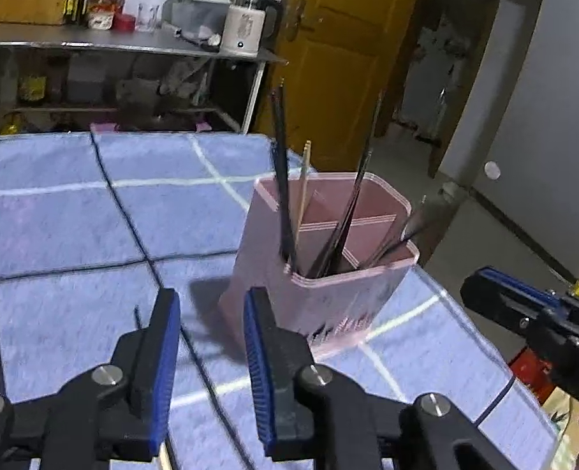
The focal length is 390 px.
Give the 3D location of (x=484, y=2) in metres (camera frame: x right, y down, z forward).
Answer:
(1.797, -1.880, 2.650)

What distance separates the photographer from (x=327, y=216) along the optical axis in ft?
1.161

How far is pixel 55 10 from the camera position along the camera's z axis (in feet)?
3.609

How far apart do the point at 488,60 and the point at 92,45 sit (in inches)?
109.47

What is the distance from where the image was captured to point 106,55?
4.316ft

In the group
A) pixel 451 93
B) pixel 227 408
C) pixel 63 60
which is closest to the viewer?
pixel 227 408

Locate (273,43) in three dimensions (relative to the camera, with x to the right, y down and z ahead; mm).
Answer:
(-42, -780, 1474)

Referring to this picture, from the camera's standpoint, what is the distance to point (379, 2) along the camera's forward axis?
5.413ft

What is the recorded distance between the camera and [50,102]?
1277 mm

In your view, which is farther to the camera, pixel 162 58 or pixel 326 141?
pixel 326 141

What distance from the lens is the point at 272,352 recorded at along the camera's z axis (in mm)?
93

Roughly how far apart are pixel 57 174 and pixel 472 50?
3992 mm

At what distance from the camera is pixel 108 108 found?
4.569 ft

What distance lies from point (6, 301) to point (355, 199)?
0.317m

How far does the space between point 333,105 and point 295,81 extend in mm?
316

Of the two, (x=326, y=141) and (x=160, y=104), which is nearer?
(x=160, y=104)

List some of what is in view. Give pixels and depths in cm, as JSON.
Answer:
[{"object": "pink utensil holder", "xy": [327, 303], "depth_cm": 31.0}]

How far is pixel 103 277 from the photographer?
0.348 metres
